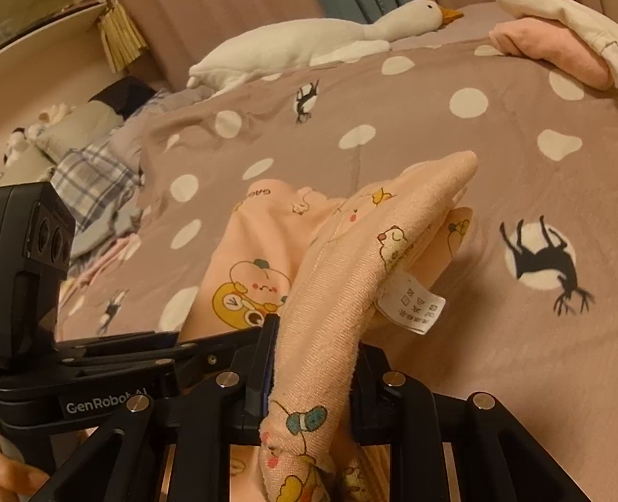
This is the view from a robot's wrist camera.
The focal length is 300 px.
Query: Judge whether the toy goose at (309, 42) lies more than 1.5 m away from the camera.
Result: No.
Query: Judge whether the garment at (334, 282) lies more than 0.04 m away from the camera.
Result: Yes.
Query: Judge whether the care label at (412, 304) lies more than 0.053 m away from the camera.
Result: Yes.
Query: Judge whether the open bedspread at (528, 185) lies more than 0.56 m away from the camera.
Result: No.
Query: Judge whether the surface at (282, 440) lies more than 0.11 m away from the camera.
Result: No.
